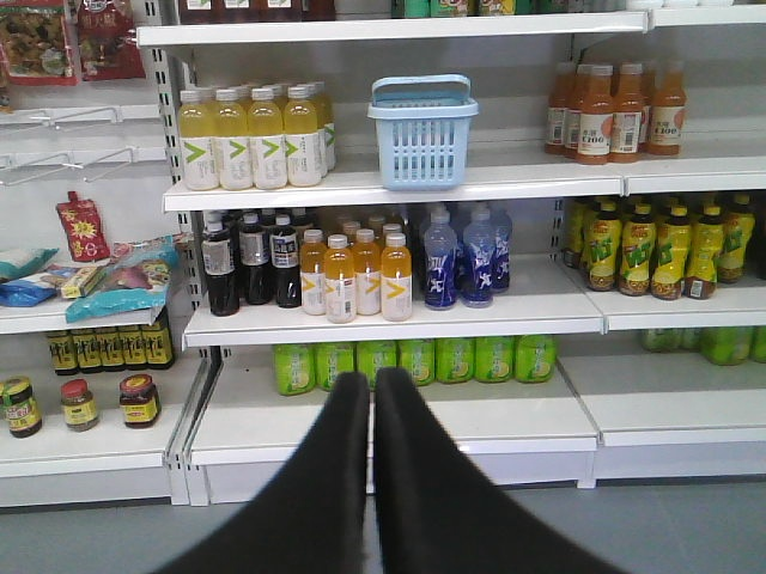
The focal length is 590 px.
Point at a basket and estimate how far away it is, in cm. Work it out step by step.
Pixel: (419, 150)
Edges: (376, 135), (469, 130)
Apparent span = sqrt((469 - 376)^2 + (135 - 130)^2) = 93 px
Actual span: about 16.6 cm
Distance from the camera = focal length * actual span / apparent span = 590 * 16.6 / 93 = 105.3 cm
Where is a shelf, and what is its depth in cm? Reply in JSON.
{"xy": [527, 182], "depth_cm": 113.4}
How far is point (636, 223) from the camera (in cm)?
126.3
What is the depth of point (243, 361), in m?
1.59
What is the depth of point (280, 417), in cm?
136.4
